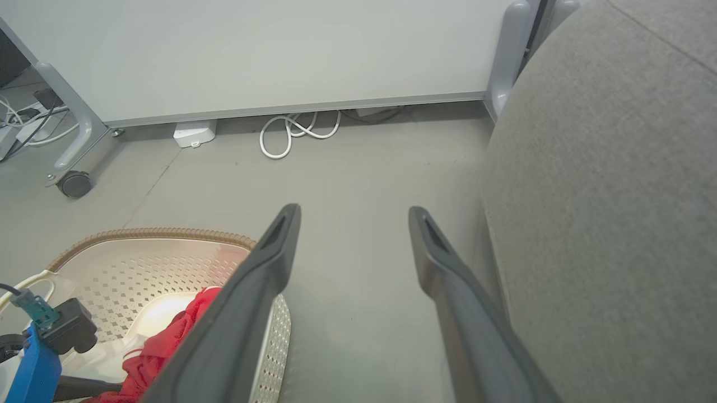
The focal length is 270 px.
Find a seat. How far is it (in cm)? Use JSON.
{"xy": [605, 196], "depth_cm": 14.1}
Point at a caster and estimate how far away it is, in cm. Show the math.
Position in the image: (73, 183)
Edges: (63, 194), (87, 173)
Size in the image = √((87 - 63)² + (194 - 173)²) = 32 px
Actual size ≈ 6.7 cm
Depth = focal length · actual size / size in the image = 270 · 6.7 / 32 = 56.5 cm
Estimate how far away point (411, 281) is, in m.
0.41
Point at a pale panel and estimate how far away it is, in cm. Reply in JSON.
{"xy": [280, 50], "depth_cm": 51.7}
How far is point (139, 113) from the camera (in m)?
0.65
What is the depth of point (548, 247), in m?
0.19
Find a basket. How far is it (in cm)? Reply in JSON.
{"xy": [150, 232], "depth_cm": 32.4}
